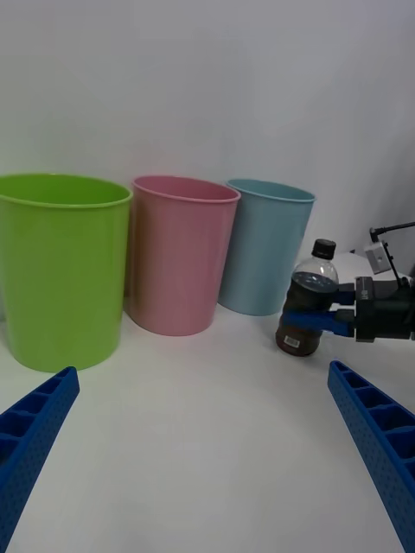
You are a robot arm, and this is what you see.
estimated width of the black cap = 2.8 centimeters.
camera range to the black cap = 46.7 centimeters.
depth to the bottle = 44.9 centimeters.
